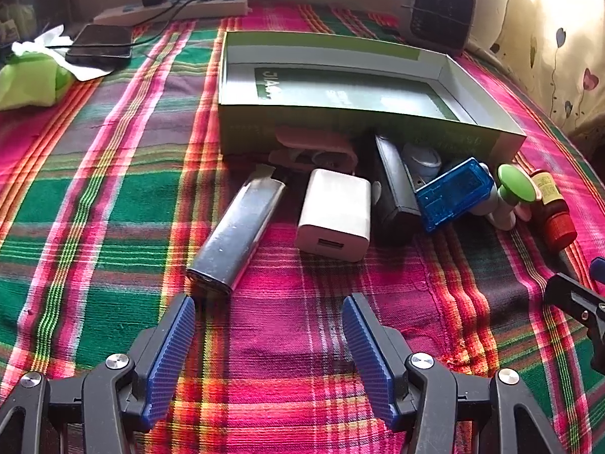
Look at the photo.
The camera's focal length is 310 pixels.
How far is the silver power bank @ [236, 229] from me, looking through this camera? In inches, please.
5.6 inches

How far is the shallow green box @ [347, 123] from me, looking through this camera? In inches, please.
6.8 inches

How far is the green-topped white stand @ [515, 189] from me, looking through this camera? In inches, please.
5.7 inches

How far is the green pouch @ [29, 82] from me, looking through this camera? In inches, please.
8.1 inches

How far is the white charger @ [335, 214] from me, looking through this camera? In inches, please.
5.5 inches

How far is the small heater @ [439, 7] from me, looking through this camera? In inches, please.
12.9 inches

